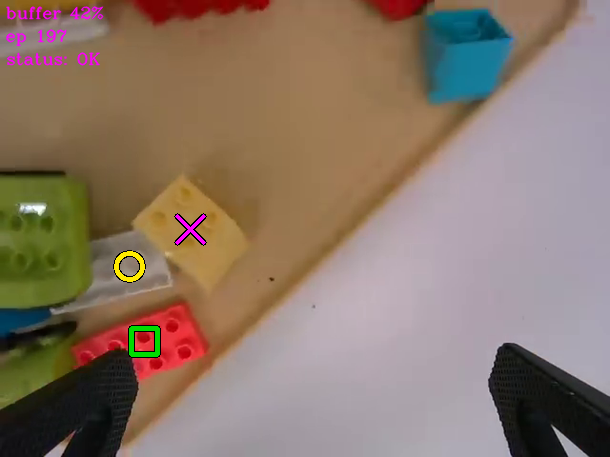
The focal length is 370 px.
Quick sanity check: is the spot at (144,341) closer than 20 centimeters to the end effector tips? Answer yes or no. yes
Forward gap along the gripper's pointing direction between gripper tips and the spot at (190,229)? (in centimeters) ~9.0 centimeters
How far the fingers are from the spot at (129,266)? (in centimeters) ~13.9 centimeters
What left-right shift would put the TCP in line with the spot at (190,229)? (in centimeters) left: 5.9 centimeters
